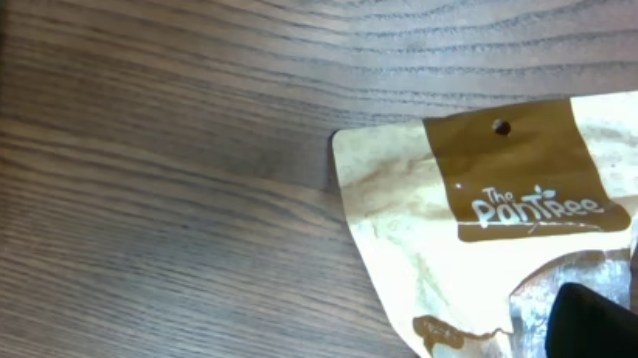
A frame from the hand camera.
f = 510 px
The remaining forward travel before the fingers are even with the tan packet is 110 mm.
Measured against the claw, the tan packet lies right.
